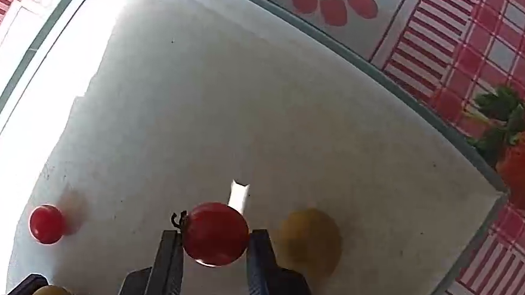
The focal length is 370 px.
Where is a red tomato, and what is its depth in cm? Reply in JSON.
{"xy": [215, 232], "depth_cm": 11.8}
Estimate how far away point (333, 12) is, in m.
0.16
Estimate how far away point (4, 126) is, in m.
0.18
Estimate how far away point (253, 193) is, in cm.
15.7
